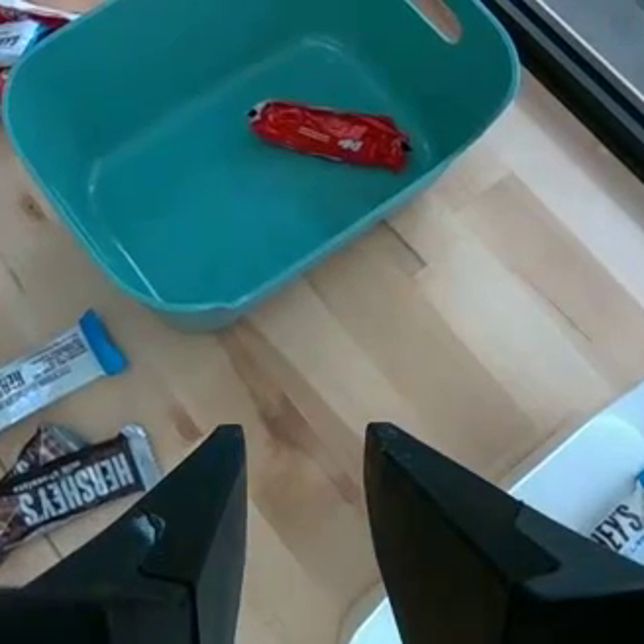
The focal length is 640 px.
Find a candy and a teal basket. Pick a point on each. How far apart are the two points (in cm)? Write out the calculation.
Candy: pixel (356, 138), depth ≈ 33.2 cm
Teal basket: pixel (205, 213), depth ≈ 33.8 cm
Gap across the image ≈ 8.7 cm
Depth gap = 33.8 - 33.2 = 0.6 cm
Total distance = √(gap across the image² + depth gap²) = √(8.7² + 0.6²) = 8.7 cm
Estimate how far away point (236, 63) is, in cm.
34.9
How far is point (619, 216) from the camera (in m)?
0.34
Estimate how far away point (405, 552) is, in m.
0.09
